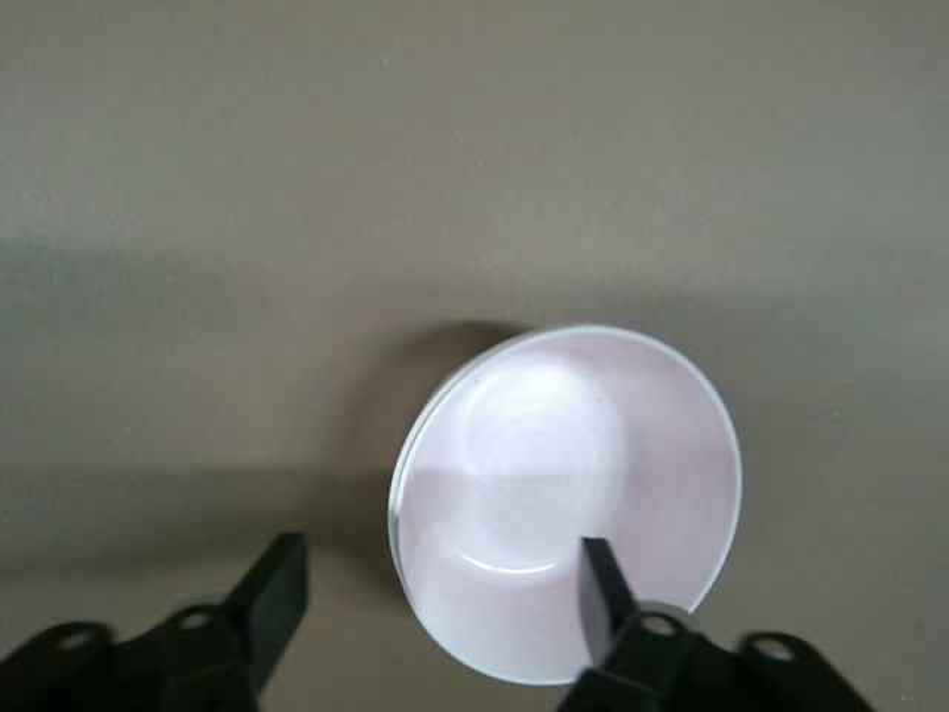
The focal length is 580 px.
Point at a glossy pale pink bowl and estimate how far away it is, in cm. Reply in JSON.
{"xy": [571, 433], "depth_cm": 21.6}
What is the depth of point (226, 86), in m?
0.181
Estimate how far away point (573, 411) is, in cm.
21.4
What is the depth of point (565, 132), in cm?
20.9
